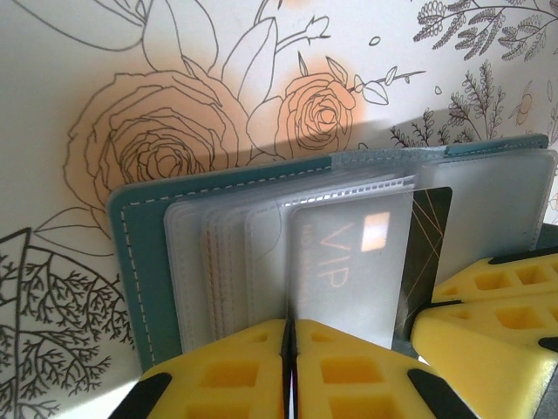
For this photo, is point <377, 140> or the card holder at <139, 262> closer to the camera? The card holder at <139, 262>.
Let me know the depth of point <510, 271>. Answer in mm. 117 mm.
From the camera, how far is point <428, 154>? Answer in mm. 109 mm.
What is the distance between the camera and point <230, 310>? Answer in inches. 3.2 in.
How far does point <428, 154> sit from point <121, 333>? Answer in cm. 10.2 cm.
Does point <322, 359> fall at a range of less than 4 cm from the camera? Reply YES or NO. NO.
